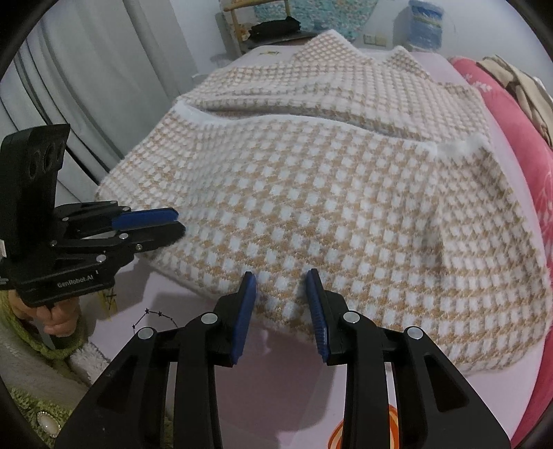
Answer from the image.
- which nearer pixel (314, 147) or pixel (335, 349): Pixel (335, 349)
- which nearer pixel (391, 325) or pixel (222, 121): Pixel (391, 325)
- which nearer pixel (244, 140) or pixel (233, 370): Pixel (233, 370)
